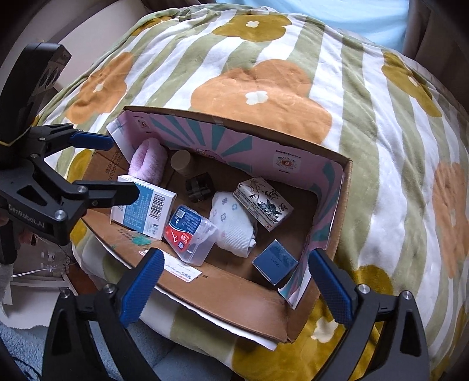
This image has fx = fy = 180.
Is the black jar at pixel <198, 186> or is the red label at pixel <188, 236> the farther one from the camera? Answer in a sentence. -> Seen from the camera, of the black jar at pixel <198, 186> and the red label at pixel <188, 236> the further one is the black jar.
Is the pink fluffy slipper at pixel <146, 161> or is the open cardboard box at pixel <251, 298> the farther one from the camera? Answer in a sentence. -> Seen from the camera, of the pink fluffy slipper at pixel <146, 161> and the open cardboard box at pixel <251, 298> the further one is the pink fluffy slipper.
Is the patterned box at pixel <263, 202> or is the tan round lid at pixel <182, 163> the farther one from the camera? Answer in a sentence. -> Seen from the camera, of the patterned box at pixel <263, 202> and the tan round lid at pixel <182, 163> the further one is the tan round lid.
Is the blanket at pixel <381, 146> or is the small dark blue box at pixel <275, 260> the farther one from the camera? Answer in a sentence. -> Seen from the camera, of the blanket at pixel <381, 146> and the small dark blue box at pixel <275, 260> the further one is the blanket.
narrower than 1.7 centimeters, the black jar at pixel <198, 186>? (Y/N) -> N
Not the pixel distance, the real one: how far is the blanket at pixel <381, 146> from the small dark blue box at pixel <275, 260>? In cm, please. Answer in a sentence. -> Measured point to point, the blanket at pixel <381, 146> and the small dark blue box at pixel <275, 260> are 24 centimeters apart.
